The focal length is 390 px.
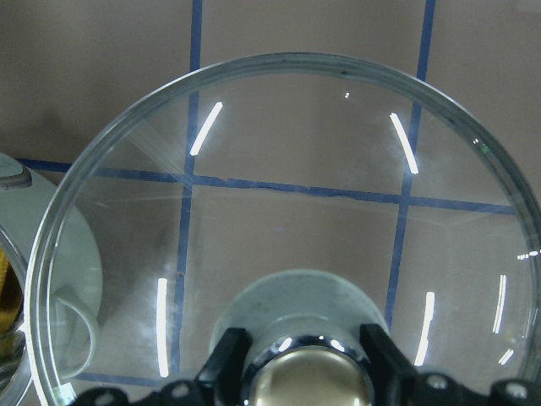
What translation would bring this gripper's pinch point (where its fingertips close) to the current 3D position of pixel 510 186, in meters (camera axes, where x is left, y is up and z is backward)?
(-0.104, 0.067, -0.031)

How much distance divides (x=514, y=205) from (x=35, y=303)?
24.1cm

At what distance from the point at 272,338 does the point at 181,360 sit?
329 mm

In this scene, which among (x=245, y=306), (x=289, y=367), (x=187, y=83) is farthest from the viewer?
(x=187, y=83)

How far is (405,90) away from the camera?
0.611 ft

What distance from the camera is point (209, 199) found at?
42.6 centimetres

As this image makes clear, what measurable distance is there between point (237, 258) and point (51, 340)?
0.810 ft

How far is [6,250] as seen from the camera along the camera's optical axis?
0.289m

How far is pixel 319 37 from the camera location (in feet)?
1.308

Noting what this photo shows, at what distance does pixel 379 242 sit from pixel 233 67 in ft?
1.010

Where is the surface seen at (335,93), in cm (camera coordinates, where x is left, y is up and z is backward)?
(-6.2, 11.1, -40.6)

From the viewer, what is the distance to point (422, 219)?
1.399 ft

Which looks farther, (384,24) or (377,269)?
(377,269)

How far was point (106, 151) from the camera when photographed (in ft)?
0.601

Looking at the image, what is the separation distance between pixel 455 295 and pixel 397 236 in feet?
0.271

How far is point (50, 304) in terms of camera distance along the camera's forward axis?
19.6cm

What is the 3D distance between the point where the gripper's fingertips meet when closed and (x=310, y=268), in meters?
0.276

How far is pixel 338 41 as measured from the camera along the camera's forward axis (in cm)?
39.9

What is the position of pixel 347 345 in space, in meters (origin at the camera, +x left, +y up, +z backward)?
(-0.023, -0.047, -0.127)

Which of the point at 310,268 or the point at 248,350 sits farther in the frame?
the point at 310,268

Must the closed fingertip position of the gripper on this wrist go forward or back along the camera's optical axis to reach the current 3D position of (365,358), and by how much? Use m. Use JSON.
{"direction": "back", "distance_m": 0.032}

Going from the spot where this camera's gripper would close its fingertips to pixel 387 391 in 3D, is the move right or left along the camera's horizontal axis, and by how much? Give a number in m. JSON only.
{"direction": "right", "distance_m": 0.024}

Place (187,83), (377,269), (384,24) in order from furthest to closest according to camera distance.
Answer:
(377,269) → (384,24) → (187,83)

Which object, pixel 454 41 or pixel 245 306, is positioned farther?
pixel 454 41

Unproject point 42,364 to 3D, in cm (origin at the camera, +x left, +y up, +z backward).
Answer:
(11.6, -8.1, -19.3)

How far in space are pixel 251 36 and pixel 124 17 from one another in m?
0.129

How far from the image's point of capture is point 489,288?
38.3cm
